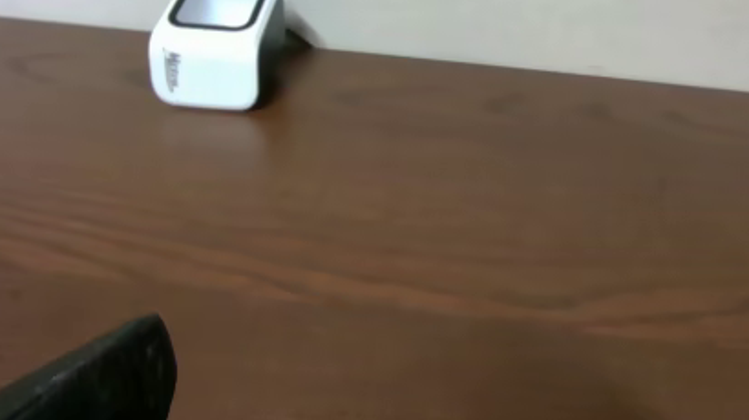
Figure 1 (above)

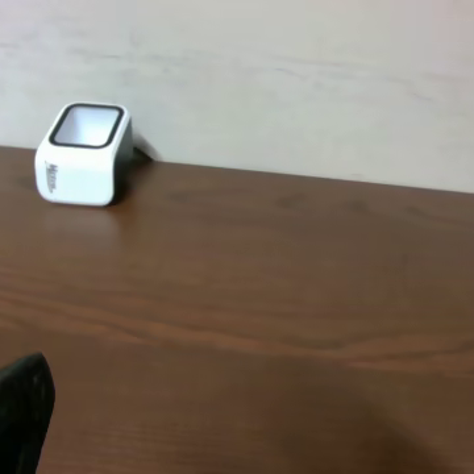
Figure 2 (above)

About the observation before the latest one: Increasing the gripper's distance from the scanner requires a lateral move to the right.
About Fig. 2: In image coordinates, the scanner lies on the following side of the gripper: left.
